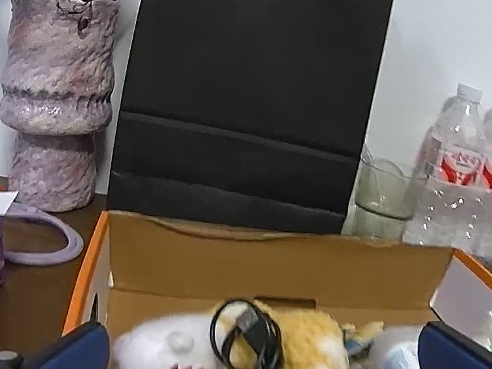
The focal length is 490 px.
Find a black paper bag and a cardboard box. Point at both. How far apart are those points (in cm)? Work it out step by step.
Black paper bag: at (254, 67), depth: about 47.5 cm
Cardboard box: at (146, 267), depth: about 40.0 cm
Gap across the image: about 21.1 cm
Depth gap = 47.5 - 40.0 = 7.5 cm
Distance = sqrt(gap across the image^2 + depth gap^2) = sqrt(21.1^2 + 7.5^2) = 22.4 cm
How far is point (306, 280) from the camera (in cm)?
42.5
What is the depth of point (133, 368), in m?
0.243
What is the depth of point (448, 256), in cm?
45.3
